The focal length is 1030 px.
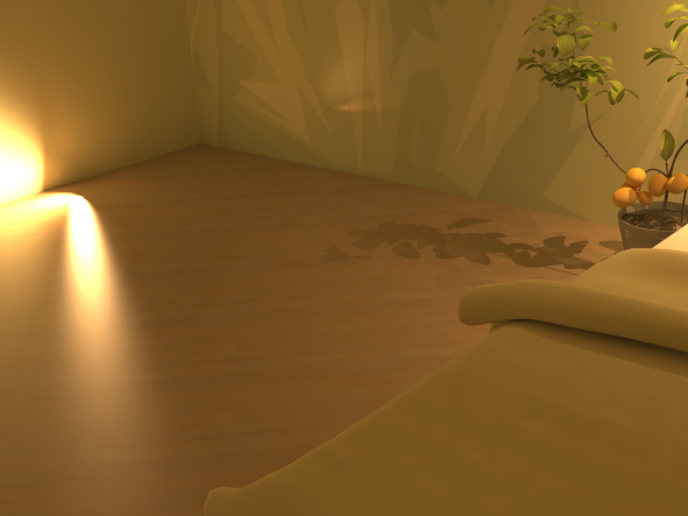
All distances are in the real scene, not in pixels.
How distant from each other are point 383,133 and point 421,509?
2894 millimetres

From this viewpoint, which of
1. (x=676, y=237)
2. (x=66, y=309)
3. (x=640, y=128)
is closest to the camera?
(x=676, y=237)

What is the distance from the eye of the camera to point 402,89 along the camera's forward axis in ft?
13.3

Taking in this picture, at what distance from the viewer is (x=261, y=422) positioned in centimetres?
251

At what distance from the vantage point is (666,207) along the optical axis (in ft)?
10.1

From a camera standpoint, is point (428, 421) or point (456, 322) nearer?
point (428, 421)

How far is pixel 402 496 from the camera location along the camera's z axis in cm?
147

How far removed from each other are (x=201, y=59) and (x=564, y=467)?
365 centimetres

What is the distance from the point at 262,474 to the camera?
2.31 meters

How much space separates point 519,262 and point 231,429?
127 cm

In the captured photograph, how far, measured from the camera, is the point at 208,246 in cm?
366

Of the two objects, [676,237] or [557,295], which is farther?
[676,237]

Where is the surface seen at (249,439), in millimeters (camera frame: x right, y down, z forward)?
(-220, 424, 2444)

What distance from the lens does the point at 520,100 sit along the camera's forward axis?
371 centimetres

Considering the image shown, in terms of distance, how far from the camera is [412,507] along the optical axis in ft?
4.73

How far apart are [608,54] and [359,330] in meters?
1.31

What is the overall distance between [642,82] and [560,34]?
0.54 meters

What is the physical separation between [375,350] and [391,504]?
139 cm

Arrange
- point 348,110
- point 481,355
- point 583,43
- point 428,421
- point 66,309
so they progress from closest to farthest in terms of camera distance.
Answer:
point 428,421
point 481,355
point 583,43
point 66,309
point 348,110

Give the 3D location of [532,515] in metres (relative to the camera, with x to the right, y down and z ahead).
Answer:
(0.26, 0.35, 1.41)

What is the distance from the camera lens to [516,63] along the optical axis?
12.0ft

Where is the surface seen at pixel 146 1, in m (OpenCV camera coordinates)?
(-0.89, -1.15, 4.59)

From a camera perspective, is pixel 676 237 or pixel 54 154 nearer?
pixel 676 237
